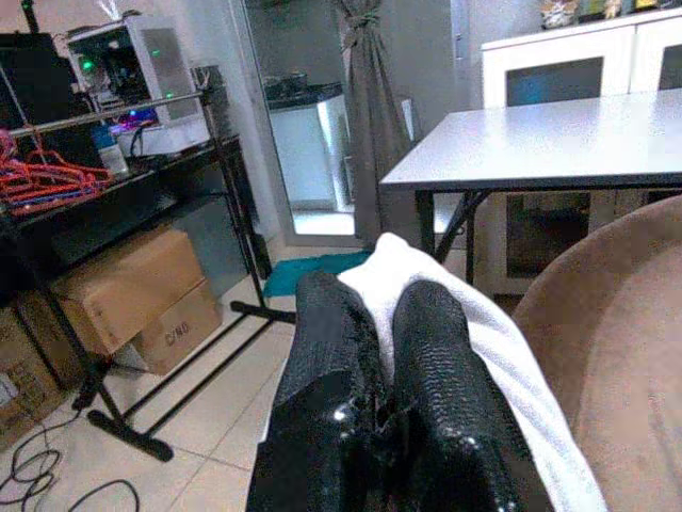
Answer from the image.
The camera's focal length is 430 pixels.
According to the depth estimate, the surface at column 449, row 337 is 7 centimeters from the camera.
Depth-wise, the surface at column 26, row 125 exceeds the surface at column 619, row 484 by 64 centimeters.
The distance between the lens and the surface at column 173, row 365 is 149 centimeters.
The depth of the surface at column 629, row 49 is 105 centimeters.
